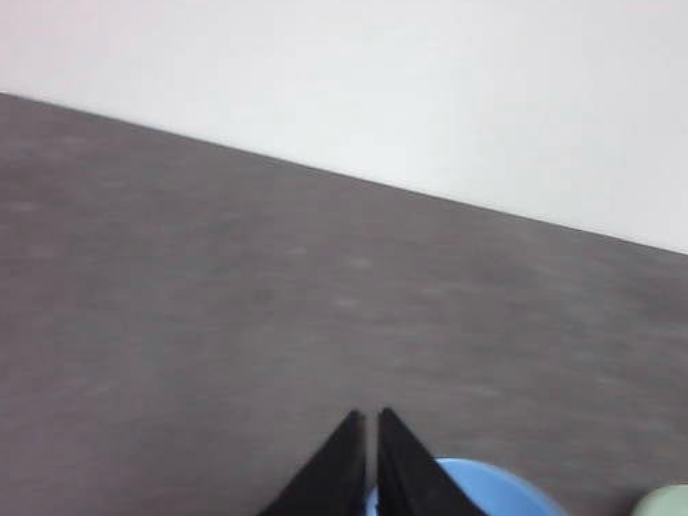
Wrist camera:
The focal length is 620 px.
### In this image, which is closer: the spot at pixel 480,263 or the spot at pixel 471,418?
the spot at pixel 471,418

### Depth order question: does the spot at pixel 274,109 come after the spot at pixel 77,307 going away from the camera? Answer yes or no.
yes

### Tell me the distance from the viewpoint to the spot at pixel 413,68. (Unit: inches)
around 28.4 inches

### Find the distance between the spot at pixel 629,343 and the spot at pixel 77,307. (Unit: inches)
around 20.9 inches

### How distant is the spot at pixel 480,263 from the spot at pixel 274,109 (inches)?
around 11.7 inches

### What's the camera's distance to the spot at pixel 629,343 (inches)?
around 25.5 inches

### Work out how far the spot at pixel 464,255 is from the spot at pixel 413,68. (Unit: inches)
around 8.7 inches

